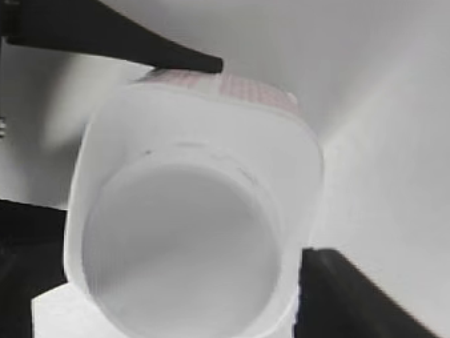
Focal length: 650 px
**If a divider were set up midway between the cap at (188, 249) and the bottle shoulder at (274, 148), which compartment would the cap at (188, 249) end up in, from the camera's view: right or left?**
Left

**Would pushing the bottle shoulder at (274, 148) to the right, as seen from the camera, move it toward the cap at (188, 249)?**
No

